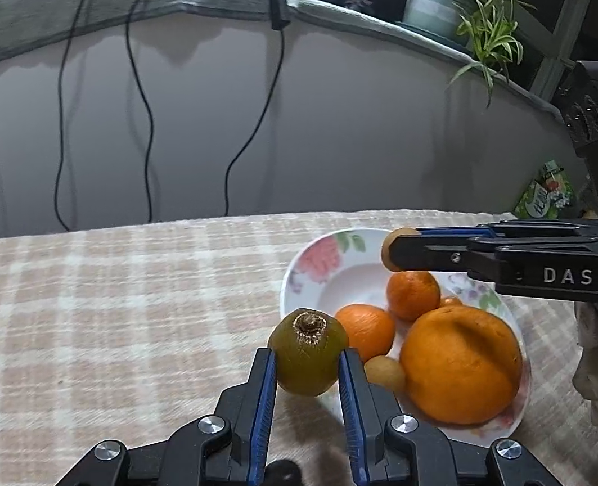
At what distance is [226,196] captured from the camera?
489 millimetres

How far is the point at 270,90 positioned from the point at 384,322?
0.338m

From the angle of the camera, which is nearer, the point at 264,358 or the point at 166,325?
the point at 264,358

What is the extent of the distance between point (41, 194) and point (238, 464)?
1.506 feet

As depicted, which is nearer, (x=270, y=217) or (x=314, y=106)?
(x=270, y=217)

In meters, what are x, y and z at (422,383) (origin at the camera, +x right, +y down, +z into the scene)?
(0.062, 0.071, 0.157)

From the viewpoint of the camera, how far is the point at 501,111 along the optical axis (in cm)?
56.0

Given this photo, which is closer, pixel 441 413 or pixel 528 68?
pixel 441 413

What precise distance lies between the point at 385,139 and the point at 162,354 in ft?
1.531

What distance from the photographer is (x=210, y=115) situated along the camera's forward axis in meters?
0.404

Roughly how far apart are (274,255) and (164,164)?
0.248m

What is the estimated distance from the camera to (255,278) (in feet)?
0.801

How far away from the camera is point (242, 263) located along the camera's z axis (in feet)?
0.829

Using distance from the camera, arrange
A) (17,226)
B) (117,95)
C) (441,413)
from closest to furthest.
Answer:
(441,413)
(117,95)
(17,226)

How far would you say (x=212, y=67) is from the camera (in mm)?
363

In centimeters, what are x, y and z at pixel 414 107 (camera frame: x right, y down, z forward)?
(18.2, -21.8, 50.0)

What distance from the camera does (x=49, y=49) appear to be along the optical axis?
0.261 m

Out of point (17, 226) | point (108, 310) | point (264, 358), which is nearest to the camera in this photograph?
point (264, 358)

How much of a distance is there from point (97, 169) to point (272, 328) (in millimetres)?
334

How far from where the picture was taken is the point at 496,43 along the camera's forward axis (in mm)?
337

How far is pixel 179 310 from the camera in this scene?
205 millimetres

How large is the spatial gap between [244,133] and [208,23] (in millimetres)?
156

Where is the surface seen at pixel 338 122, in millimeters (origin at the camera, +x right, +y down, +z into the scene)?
(55, -174, 475)
